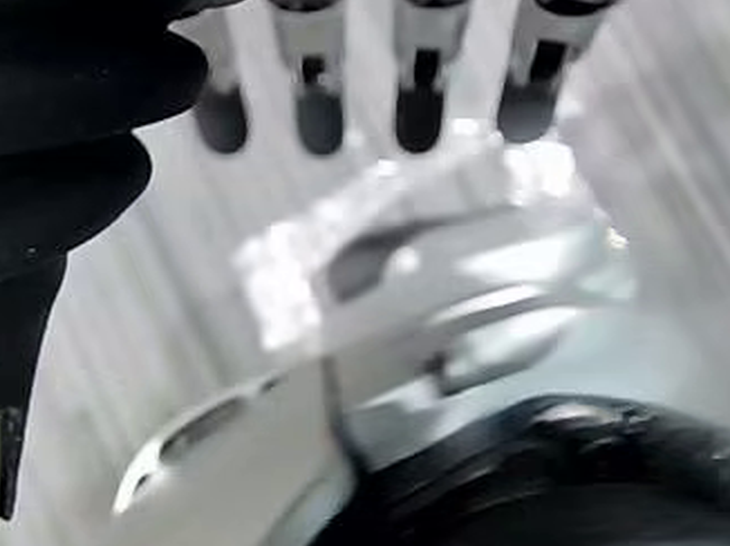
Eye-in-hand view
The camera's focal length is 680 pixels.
### How far back from the lens is the surface at column 616, row 126? Give it in inches.
Roughly 21.9 in.

### camera distance: the surface at column 104, row 106 less than the surface at column 95, row 515? Write 1 for yes and 0 for no.
1

### Assess if the surface at column 68, row 421 is at a larger distance from the camera than the surface at column 529, row 68. Write 1 for yes and 0 for no.
1

### I want to know how far the surface at column 719, row 16 is from the camera. Give it in inches.
Roughly 21.4 in.

### How far is the surface at column 70, row 370 from me, looking through this camera? Give it in inches.
Roughly 24.4 in.

### Find the real distance, not the image one, between the surface at column 68, row 421 and the surface at column 95, row 515. Give it in inches.
Roughly 3.6 in.

